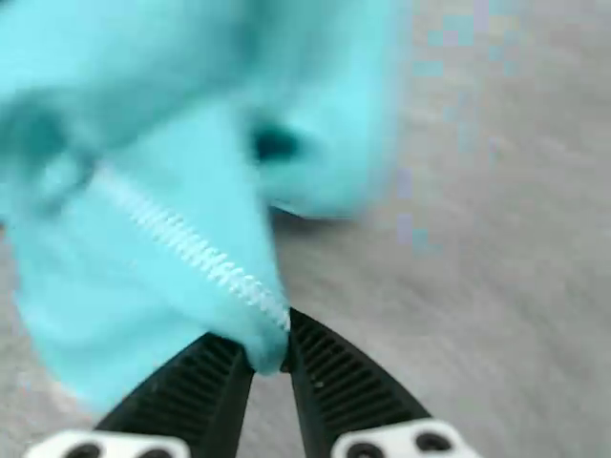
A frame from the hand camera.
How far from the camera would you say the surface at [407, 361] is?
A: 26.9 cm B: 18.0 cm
B
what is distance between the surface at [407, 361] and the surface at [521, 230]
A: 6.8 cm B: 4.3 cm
A
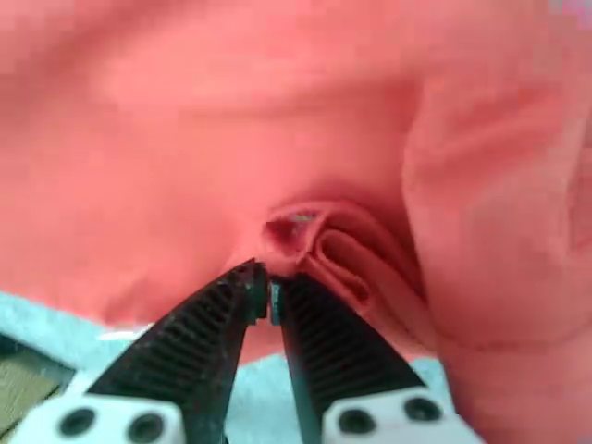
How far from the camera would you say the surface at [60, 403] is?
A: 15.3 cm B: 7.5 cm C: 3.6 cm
B
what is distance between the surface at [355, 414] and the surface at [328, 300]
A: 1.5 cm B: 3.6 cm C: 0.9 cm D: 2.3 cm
B
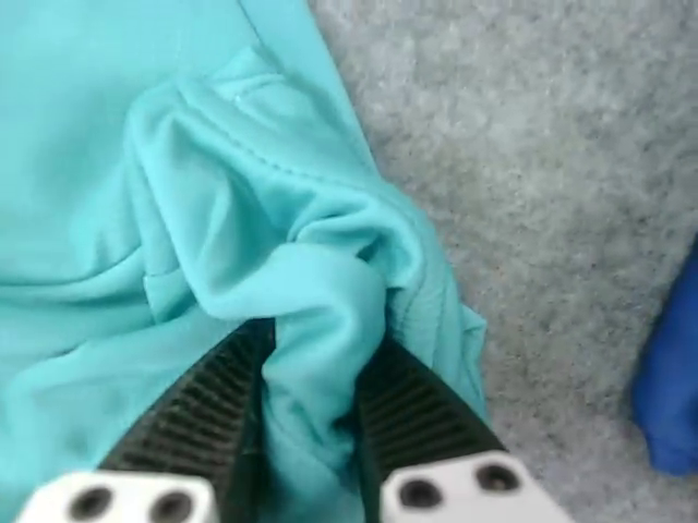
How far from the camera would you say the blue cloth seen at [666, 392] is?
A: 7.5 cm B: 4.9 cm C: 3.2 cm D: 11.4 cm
D
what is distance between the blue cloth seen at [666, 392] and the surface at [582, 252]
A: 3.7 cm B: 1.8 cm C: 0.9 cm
A
